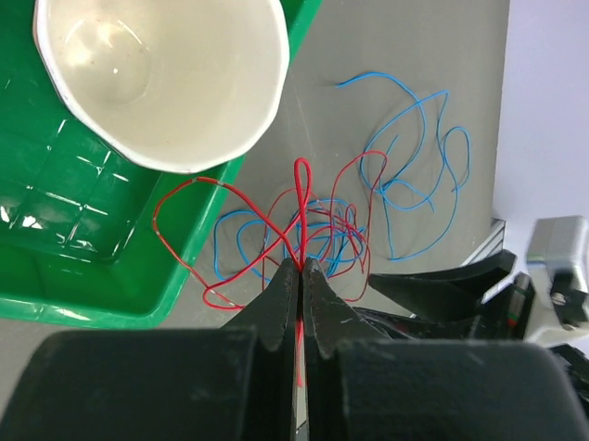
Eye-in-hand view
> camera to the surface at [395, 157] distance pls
41 cm
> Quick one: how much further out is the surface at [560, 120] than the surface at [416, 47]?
15 cm
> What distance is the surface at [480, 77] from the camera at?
48 cm
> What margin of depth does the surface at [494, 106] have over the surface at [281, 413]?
47 cm
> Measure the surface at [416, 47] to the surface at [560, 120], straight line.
31 cm
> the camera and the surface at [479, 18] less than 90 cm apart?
Yep
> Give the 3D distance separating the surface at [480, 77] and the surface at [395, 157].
20 cm
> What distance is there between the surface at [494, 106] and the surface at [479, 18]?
14 cm
